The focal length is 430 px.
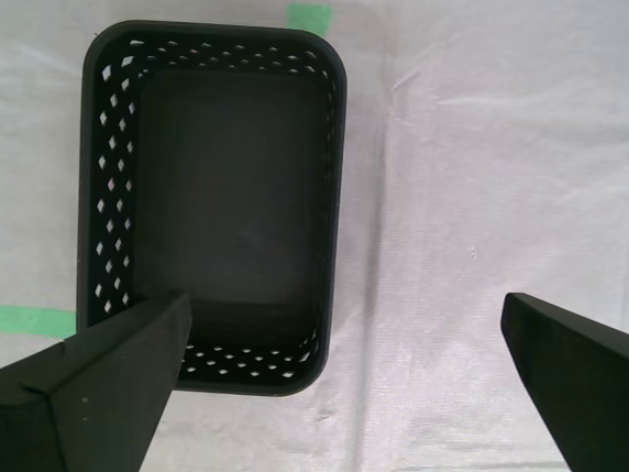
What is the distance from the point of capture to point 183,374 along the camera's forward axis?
237mm

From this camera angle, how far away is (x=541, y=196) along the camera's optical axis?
0.910 feet

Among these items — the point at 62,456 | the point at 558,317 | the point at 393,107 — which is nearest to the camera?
the point at 62,456

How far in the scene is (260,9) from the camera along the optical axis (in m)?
0.265

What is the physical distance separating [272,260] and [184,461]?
153 mm

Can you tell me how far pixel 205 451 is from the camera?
0.291 metres

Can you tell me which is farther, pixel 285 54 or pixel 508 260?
pixel 508 260

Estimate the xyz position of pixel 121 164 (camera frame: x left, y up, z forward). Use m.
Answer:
(0.116, 0.043, 0.255)

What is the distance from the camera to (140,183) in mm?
273

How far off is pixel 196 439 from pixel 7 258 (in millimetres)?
175

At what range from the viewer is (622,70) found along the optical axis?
0.270 metres

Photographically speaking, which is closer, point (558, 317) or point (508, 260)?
point (558, 317)

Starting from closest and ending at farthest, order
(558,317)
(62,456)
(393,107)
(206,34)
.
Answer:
1. (62,456)
2. (558,317)
3. (206,34)
4. (393,107)

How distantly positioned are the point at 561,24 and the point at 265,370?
0.281m

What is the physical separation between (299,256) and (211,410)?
12.1 centimetres

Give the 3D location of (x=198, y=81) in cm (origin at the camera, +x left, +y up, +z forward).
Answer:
(7.4, 9.7, 26.8)

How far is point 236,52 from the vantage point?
236mm

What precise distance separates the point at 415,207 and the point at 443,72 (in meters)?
0.087

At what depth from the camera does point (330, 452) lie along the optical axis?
0.957ft

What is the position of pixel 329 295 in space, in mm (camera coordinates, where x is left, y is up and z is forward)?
(-8, -32, 231)

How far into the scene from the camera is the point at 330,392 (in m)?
0.288

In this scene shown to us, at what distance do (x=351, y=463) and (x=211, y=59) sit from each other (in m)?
0.277

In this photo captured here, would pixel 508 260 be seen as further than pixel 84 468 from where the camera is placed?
Yes
